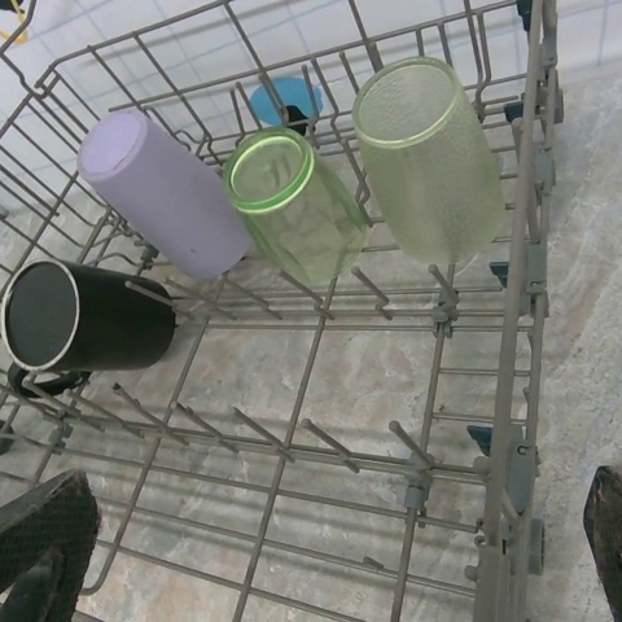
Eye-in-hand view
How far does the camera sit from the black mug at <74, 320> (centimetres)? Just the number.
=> 33.7
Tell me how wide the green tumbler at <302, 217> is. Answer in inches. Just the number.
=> 2.7
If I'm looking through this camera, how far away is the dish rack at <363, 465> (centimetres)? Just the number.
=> 29.3
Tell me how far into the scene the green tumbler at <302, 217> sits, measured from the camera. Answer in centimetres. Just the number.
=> 33.0
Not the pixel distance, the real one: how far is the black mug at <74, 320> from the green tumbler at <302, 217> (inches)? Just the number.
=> 6.6
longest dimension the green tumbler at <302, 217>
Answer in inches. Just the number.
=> 4.5
